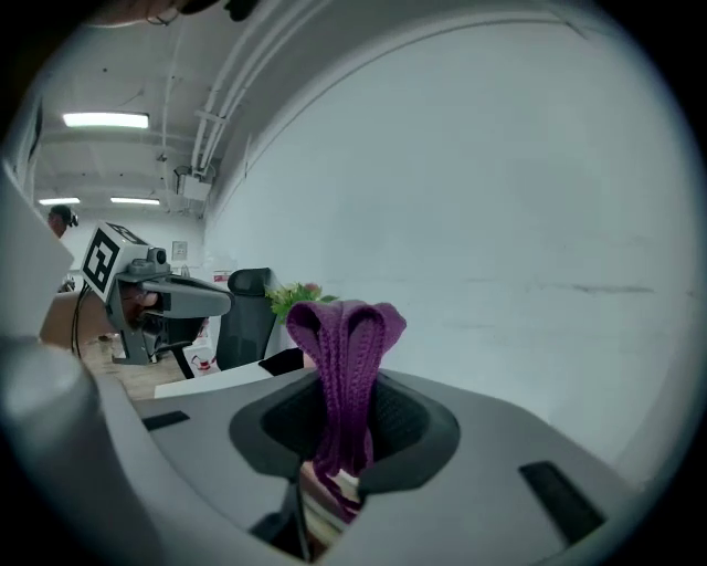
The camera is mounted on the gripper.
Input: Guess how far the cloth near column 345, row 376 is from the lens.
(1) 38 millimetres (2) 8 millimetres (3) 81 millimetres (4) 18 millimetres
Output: 3
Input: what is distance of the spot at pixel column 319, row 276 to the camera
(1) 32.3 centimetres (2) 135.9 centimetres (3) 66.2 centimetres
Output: 3
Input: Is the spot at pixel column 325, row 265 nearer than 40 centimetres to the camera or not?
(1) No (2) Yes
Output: 1
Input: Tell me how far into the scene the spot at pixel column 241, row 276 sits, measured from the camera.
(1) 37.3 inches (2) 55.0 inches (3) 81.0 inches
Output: 1
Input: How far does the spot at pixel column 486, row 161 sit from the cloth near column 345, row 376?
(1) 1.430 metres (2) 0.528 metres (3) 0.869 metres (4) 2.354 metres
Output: 2
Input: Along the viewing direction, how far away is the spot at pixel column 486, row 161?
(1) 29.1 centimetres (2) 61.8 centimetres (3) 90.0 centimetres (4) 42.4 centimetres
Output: 1
